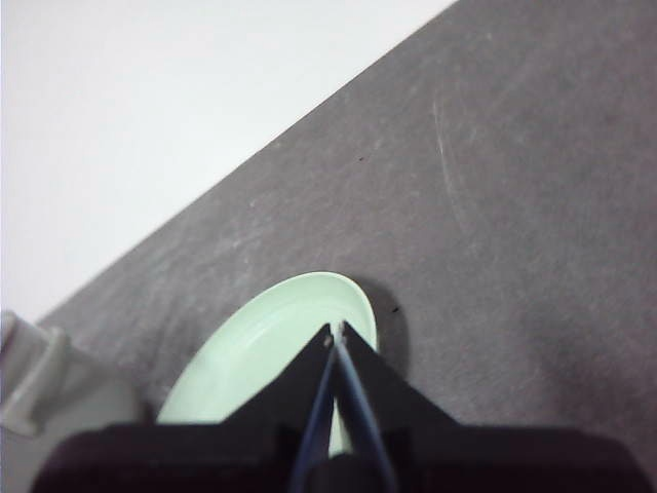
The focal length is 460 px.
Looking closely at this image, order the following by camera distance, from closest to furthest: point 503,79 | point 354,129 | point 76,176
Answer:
1. point 503,79
2. point 354,129
3. point 76,176

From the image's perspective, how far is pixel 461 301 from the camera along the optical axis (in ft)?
0.908

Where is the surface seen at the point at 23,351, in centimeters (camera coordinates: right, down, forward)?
(-21.9, 7.5, 32.5)

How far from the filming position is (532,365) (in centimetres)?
22.3

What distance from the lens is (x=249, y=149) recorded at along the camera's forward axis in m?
0.790

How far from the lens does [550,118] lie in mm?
344

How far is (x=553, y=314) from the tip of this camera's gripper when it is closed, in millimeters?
148

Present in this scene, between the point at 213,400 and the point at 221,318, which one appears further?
the point at 221,318

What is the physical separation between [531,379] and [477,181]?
171 mm

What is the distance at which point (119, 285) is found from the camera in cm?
76.2

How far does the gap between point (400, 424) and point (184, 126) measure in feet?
2.508

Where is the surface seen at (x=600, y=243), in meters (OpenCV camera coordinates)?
(0.138, -0.001, 0.245)

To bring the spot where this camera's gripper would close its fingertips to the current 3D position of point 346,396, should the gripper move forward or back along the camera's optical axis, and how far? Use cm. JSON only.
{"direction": "back", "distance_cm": 2.9}

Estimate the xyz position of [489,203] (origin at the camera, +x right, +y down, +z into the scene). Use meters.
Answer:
(0.106, -0.029, 0.322)

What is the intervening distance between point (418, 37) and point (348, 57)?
0.366 feet

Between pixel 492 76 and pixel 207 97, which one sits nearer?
pixel 492 76

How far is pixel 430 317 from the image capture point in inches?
11.16

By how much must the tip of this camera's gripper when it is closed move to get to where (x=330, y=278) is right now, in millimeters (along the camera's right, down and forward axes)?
(-5, -1, 200)

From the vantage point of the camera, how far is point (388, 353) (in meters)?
0.285

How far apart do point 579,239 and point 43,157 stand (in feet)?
2.697

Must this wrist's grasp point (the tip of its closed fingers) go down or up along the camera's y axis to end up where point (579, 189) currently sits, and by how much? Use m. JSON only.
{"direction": "up", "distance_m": 0.059}

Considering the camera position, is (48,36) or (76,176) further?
(76,176)

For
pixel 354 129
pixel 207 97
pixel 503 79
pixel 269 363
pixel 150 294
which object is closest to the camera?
pixel 269 363

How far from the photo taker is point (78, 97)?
725mm

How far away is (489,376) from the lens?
0.233 m

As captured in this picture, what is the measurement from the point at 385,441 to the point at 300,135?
671mm

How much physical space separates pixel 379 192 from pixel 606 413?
0.278 metres
